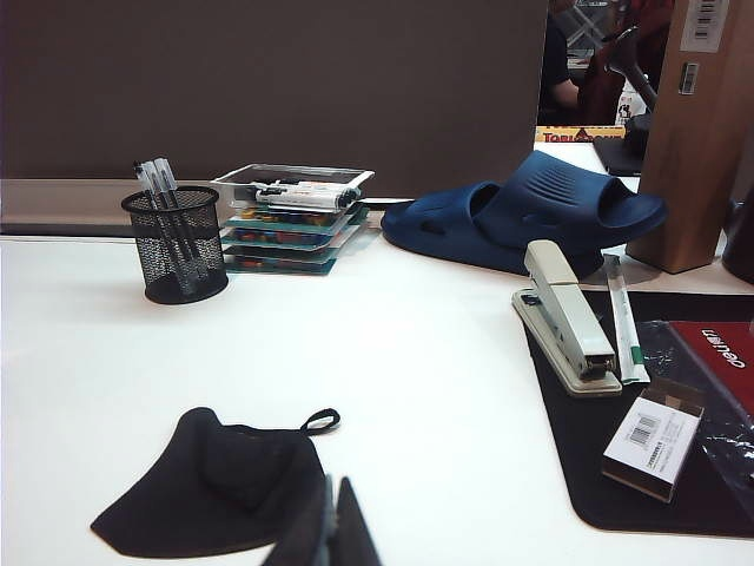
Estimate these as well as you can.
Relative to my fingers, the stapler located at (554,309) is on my right.
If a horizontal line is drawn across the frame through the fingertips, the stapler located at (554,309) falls above it.
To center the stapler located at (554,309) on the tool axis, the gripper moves 0.139 m to the right and 0.162 m down.
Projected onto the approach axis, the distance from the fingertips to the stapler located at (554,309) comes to 0.295 m.
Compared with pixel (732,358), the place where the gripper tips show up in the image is lower.
